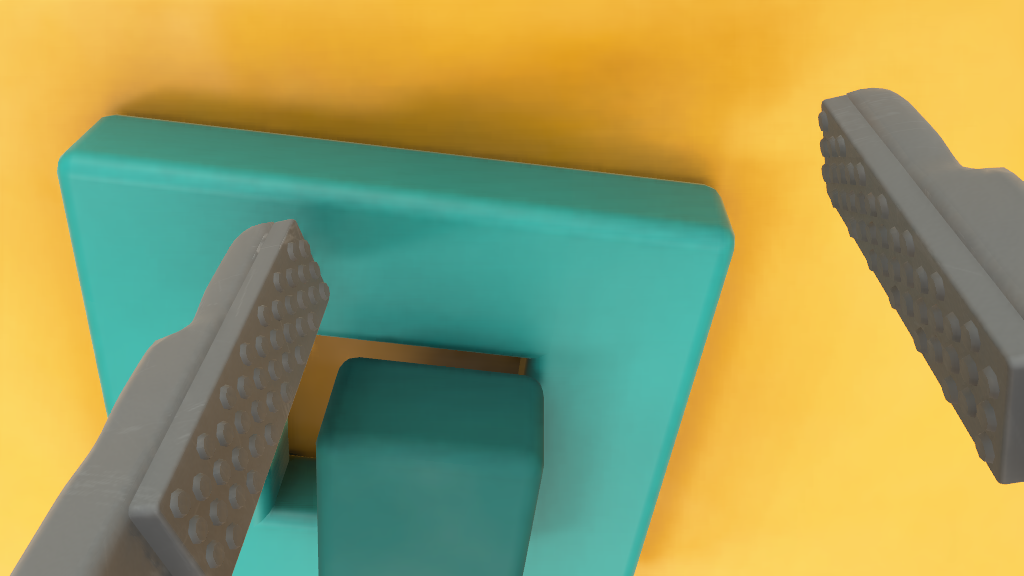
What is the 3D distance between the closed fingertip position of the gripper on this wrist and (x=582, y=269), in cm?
2.3

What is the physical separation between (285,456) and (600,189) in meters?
0.102

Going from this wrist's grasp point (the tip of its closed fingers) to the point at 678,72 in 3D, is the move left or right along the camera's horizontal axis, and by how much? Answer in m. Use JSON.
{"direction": "right", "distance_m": 0.023}

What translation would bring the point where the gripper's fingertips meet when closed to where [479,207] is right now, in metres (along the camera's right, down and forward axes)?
(-0.012, -0.001, 0.015)

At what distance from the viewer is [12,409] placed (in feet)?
0.682

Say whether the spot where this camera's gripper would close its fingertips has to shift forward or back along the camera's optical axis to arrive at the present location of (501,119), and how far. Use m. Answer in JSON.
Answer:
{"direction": "forward", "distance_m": 0.028}

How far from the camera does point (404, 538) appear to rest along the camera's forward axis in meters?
0.157

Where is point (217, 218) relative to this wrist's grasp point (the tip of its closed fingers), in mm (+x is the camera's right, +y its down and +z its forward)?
(-58, 1, 16)

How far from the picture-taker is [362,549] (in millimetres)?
159

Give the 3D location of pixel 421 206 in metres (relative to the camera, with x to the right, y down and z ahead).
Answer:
(-0.016, -0.014, 0.148)

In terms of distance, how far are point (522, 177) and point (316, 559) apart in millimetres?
106

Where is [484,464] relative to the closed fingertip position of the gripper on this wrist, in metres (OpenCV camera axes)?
(-0.012, 0.043, 0.013)

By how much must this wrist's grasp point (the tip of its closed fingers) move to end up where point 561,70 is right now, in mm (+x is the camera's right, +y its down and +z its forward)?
(2, -26, 22)

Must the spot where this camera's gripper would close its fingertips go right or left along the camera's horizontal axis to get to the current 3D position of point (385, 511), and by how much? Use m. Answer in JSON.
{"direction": "left", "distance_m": 0.029}

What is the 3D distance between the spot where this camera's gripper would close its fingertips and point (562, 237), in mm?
17

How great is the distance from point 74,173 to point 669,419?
119mm

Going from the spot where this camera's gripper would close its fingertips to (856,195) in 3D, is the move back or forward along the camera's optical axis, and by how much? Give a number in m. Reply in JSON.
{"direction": "back", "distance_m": 0.023}

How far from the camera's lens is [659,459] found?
7.09 inches

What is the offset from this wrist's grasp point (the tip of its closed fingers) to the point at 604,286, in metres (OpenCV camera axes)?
(0.010, 0.013, 0.022)

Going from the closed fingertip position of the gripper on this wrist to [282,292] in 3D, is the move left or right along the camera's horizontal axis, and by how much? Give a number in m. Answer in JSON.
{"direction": "left", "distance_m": 0.041}
